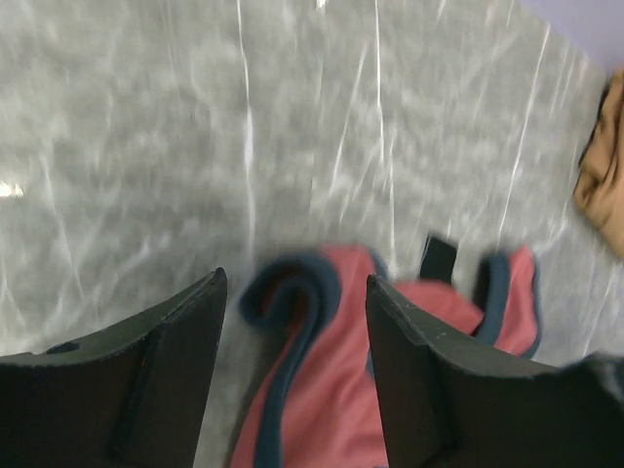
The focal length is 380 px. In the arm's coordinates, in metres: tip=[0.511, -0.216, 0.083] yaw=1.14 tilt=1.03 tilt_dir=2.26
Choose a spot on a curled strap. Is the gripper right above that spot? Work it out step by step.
Curled strap: pixel (292, 302)
Going straight down, the gripper lands at: (228, 269)
Offset right in the picture ≈ 0.021 m
Offset up in the picture ≈ -0.015 m
Picture right, in the arm's axes = (cos(yaw), sin(yaw)) = (cos(1.14), sin(1.14)) = (0.418, 0.909)
Picture up, in the arm's axes = (-sin(yaw), cos(yaw)) = (-0.909, 0.418)
Move = offset right × picture right + offset up × picture up = 0.021 × (0.418, 0.909) + (-0.015) × (-0.909, 0.418) = (0.022, 0.013) m
Target = tip + move = (0.511, -0.216) + (0.022, 0.013) = (0.533, -0.203) m
Distance to move = √(0.022² + 0.013²) = 0.026 m
Lined up (within 0.02 m)? 0.026 ≥ 0.02, so no
